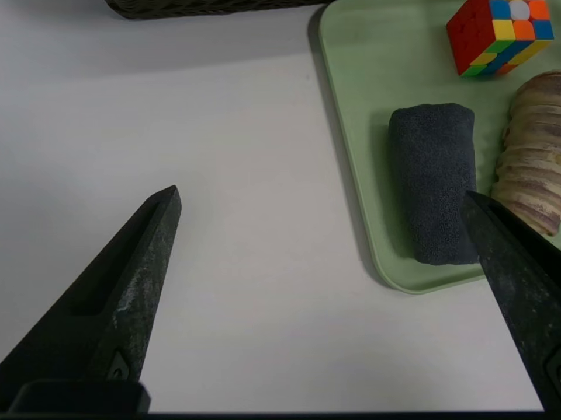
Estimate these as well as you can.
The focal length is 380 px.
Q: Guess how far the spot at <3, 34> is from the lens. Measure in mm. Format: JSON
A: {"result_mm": 306}
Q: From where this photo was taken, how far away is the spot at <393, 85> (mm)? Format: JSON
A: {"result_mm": 341}
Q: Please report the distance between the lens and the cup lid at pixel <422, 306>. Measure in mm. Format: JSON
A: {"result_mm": null}
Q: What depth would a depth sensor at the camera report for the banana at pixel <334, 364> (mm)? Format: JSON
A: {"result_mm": null}
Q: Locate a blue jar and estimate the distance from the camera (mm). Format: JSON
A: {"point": null, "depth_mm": null}
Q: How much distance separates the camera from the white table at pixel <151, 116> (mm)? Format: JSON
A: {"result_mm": 308}
